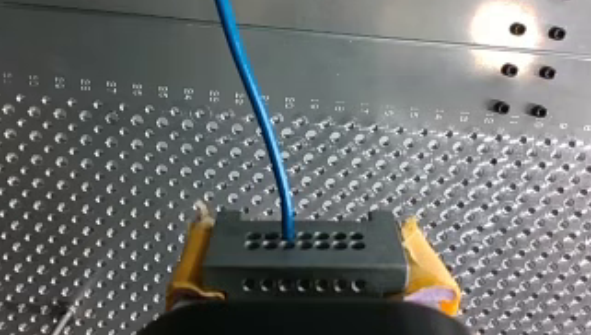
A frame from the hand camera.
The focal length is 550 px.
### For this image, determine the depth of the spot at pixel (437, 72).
About 43.2 cm

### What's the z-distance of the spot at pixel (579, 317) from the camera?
About 50.2 cm

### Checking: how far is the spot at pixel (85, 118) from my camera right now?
About 44.1 cm

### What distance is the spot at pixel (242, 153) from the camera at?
About 45.1 cm

